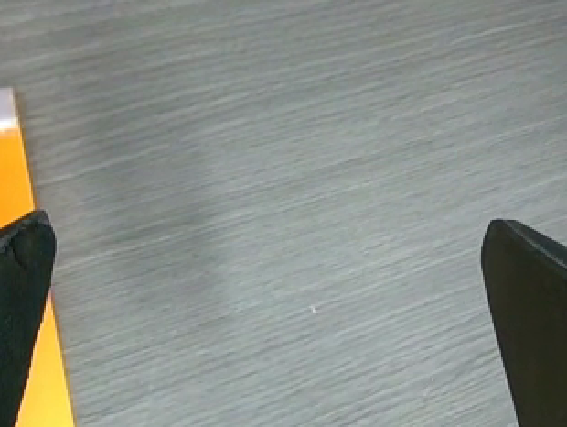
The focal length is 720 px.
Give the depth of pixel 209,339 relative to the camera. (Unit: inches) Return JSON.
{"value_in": 12.5}
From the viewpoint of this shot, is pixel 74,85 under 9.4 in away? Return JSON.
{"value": false}
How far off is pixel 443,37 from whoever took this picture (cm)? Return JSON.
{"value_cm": 35.6}
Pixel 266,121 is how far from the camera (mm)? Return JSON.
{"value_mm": 327}
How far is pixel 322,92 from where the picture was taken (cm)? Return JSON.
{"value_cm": 33.6}
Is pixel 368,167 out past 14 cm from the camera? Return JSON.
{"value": true}
